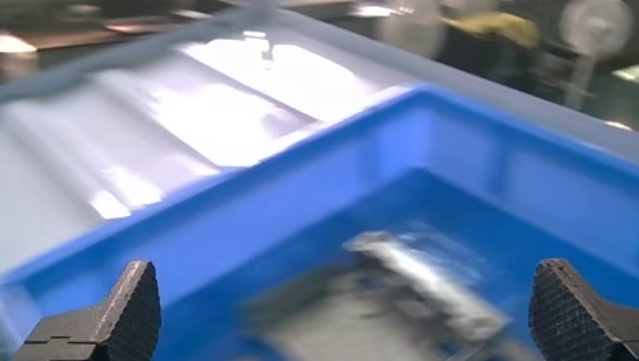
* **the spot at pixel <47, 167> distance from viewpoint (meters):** 0.53
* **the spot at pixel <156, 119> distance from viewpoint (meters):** 0.58
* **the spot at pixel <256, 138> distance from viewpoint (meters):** 0.55
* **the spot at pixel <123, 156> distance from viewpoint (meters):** 0.54
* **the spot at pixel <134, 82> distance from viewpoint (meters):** 0.66
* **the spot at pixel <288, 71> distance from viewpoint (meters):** 0.67
